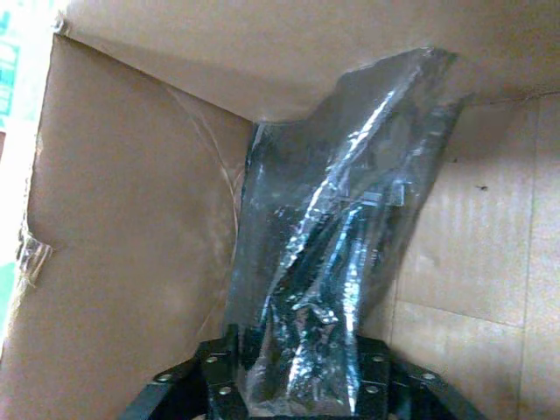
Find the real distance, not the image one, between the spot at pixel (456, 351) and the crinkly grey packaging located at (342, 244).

7.2 centimetres.

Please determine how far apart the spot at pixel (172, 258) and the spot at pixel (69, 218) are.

6.2 centimetres.

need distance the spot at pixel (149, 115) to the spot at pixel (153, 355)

13.7 centimetres.

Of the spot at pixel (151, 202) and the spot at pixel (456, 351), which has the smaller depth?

The spot at pixel (456, 351).

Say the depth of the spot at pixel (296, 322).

16.6 centimetres.

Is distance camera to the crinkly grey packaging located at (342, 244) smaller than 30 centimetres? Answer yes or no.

Yes.

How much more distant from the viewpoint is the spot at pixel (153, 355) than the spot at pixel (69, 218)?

3.3 centimetres.

